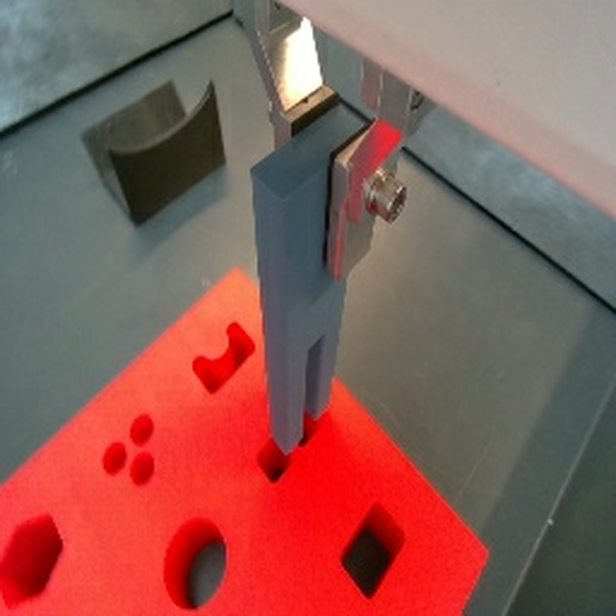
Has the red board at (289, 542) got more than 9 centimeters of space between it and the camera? yep
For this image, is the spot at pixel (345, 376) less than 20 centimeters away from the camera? nope
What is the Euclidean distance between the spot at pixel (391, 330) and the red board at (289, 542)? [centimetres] Just about 17.4 centimeters.
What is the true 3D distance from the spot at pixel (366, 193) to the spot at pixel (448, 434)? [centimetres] Around 22.4 centimeters.
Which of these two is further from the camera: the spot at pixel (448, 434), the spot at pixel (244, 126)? Probably the spot at pixel (244, 126).
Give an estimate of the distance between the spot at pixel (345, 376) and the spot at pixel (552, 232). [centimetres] Looks like 23.8 centimeters.
